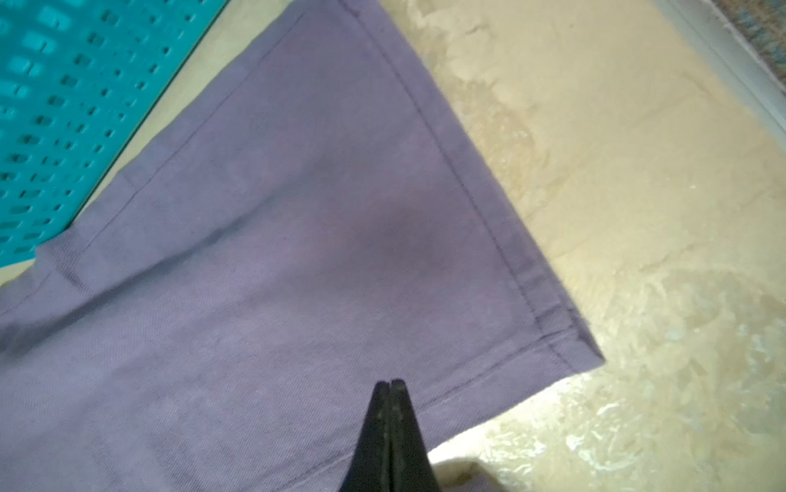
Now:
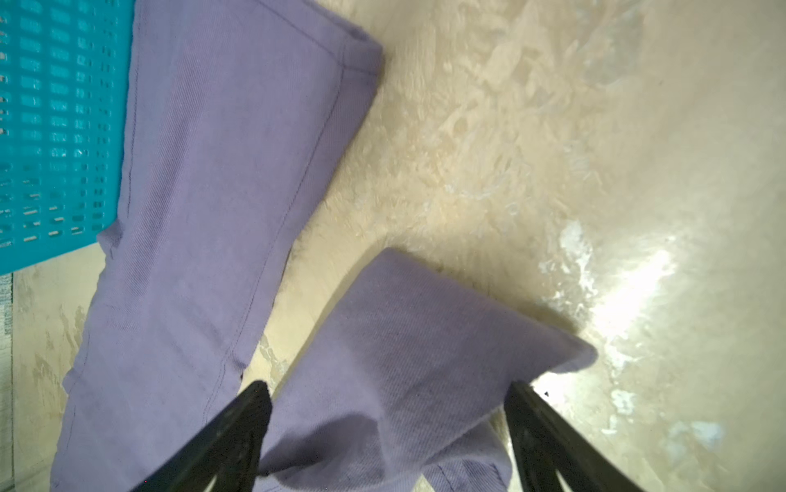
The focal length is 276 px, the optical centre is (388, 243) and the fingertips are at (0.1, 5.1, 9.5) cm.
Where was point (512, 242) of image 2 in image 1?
out of view
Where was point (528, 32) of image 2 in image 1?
[701, 348]
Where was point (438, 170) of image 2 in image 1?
[565, 420]
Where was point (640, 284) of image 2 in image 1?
out of view
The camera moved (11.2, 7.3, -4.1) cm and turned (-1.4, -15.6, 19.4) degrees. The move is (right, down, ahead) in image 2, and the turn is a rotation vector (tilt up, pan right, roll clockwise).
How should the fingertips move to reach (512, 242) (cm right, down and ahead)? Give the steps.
Same point in image 1: out of view, so can't triangulate
Depth ~ 13.5 cm
Right of the camera = (x - centre x) * depth / focal length = (512 - 388) * 13.5 / 276 = 6.1 cm
Down from the camera = (y - centre y) * depth / focal length = (242 - 243) * 13.5 / 276 = 0.0 cm
Offset = (right, down, depth) - fingertips = (6.1, 0.0, 13.5) - (0.1, 5.1, 9.5) = (6.0, -5.1, 4.0) cm
Would the fingertips close on that exact spot? no
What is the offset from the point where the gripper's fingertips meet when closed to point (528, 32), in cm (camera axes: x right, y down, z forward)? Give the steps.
Same point in image 1: (701, 348)
Lens distortion: small
Without the rotation = (701, 348) rotated by (1.4, 15.6, -19.4) degrees = (987, 210)
Parallax in x = 987 - 528 = 459 px
Pixels from centre = 987 - 388 = 599 px
Depth = (focal length * move right - pixels from centre * move ahead) / parallax = (276 * 11.2 - 599 * (-4.1)) / 459 = (3091.2 - (-2455.9)) / 459 = 5547.1 / 459 = 12.1 cm
Right of the camera ~ 6.2 cm
Down from the camera ~ -8.6 cm
Offset = (right, down, depth) - fingertips = (6.2, -8.6, 12.1) - (0.1, 5.1, 9.5) = (6.1, -13.7, 2.6) cm
Would the fingertips close on that exact spot? no
